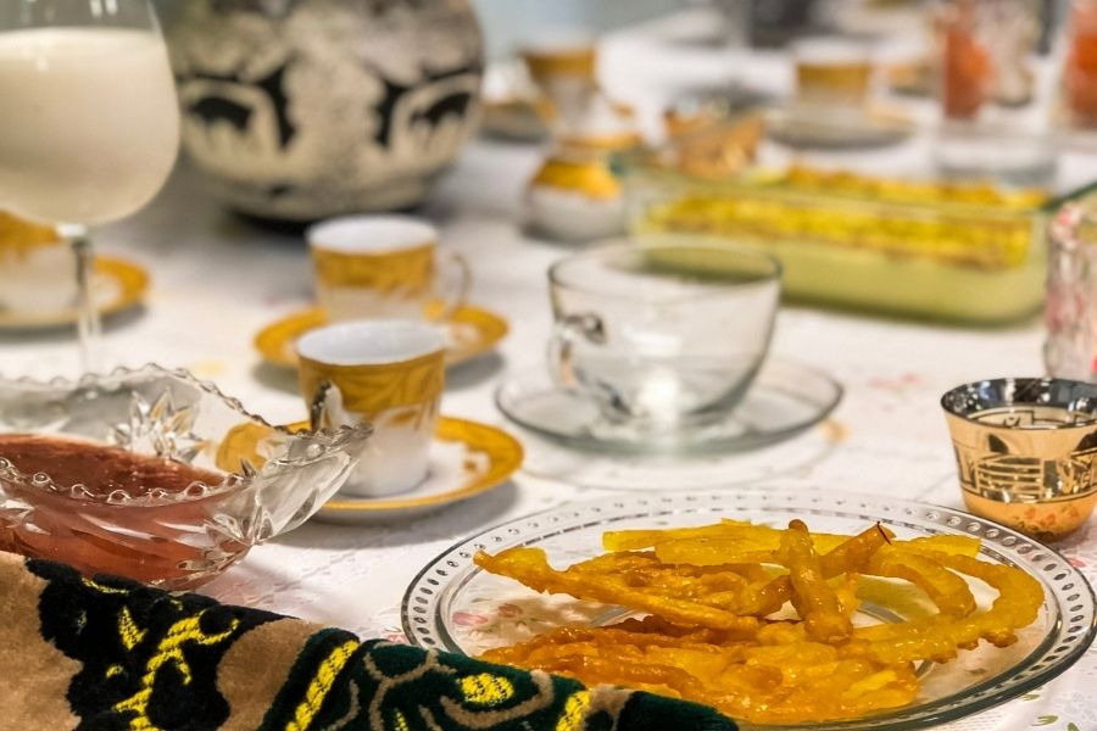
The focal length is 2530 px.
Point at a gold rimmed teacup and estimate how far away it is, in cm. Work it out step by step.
Location: (378, 395)
Edges: (356, 322), (405, 490)
Span in pixels = sqrt((405 - 356)^2 + (490 - 322)^2) = 175 px
Physical span: about 6.6 cm
Distance = focal length * physical span / span in pixels = 2530 * 6.6 / 175 = 95.4 cm
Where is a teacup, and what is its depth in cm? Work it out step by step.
Location: (663, 328)
Edges: (549, 345), (775, 313)
Span in pixels = sqrt((775 - 549)^2 + (345 - 313)^2) = 228 px
Physical span: about 9.3 cm
Distance = focal length * physical span / span in pixels = 2530 * 9.3 / 228 = 103.2 cm
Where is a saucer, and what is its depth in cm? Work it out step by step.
Location: (734, 431)
Edges: (500, 409), (836, 405)
Span in pixels = sqrt((836 - 500)^2 + (409 - 405)^2) = 336 px
Physical span: about 13.9 cm
Distance = focal length * physical span / span in pixels = 2530 * 13.9 / 336 = 104.7 cm
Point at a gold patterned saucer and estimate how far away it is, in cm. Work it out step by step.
Location: (460, 327)
Edges: (255, 339), (506, 331)
Span in pixels = sqrt((506 - 255)^2 + (339 - 331)^2) = 251 px
Physical span: about 11.5 cm
Distance = focal length * physical span / span in pixels = 2530 * 11.5 / 251 = 115.9 cm
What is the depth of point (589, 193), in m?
1.330
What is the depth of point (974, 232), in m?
1.169
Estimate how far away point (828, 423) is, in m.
1.047
